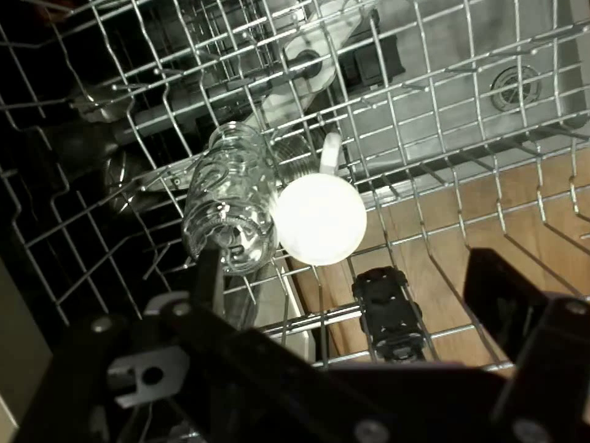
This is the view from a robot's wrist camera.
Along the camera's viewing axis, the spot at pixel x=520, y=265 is 52.7 cm out.
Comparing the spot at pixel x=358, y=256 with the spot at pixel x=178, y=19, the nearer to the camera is the spot at pixel x=178, y=19.
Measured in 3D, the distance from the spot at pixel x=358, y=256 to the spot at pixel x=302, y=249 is 15.4 cm.
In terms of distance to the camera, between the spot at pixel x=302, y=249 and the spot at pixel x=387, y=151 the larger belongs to the spot at pixel x=387, y=151.
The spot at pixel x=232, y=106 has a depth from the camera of 46.0 cm.
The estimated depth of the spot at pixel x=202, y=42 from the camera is 44.9 cm.
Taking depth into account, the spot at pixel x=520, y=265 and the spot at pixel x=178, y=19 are 45.5 cm apart.
